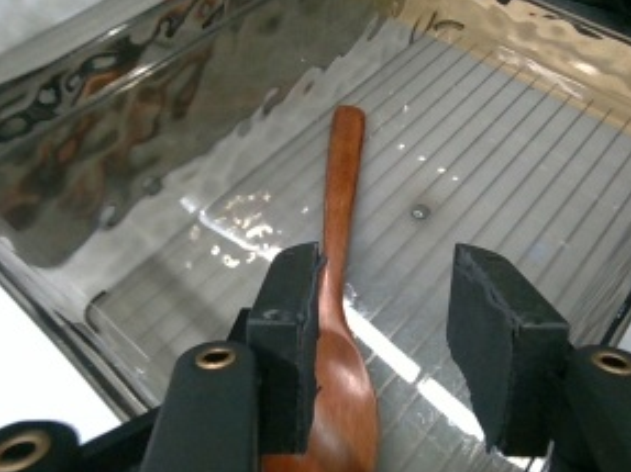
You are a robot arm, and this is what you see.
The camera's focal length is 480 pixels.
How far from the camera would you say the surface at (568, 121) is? 23.4 centimetres
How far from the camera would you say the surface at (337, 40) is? 22.7 centimetres
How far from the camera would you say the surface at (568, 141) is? 22.7 centimetres
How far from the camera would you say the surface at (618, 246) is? 19.4 centimetres
